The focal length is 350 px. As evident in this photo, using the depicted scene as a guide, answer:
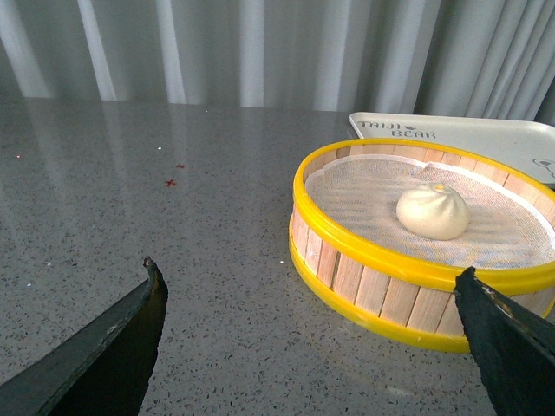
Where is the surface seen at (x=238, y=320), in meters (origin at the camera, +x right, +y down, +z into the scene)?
(-0.027, 0.074, 0.240)

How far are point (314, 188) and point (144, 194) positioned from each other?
193 millimetres

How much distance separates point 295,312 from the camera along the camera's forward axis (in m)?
0.248

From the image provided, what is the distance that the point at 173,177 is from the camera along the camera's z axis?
424 mm

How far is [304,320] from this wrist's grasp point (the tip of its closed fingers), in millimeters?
151

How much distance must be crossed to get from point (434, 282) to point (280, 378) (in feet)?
0.347

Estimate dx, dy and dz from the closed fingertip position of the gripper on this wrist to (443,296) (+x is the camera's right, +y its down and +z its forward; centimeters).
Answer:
(8.9, 2.8, 10.2)

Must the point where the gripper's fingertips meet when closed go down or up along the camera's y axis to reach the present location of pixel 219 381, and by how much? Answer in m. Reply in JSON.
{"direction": "down", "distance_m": 0.077}

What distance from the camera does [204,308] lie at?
248 mm

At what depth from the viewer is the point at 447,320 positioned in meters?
0.212

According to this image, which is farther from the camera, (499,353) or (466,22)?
(466,22)

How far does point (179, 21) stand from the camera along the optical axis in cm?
60.7

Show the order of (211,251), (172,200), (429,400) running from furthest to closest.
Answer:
(172,200) > (211,251) > (429,400)

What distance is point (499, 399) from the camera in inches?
3.28

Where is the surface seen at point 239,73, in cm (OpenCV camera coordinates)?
(-7.4, -27.5, 67.8)

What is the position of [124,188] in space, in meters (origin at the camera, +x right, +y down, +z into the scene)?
(-0.175, -0.028, 0.395)

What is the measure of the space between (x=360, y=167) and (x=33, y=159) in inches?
16.53

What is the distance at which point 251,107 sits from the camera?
72.5 cm

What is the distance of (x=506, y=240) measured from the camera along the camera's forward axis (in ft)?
0.951

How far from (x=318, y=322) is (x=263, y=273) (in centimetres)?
6.4

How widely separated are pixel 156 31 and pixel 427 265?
2.118 feet

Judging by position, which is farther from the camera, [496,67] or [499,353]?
[496,67]

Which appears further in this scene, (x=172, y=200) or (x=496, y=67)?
(x=496, y=67)

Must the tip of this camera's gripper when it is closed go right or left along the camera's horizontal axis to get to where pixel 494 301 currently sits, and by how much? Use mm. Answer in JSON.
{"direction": "right", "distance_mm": 45}

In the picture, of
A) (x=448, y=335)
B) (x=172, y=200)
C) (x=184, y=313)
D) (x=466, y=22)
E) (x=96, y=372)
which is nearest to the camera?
(x=96, y=372)

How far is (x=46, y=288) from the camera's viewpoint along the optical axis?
25.7cm

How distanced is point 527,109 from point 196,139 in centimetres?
66.0
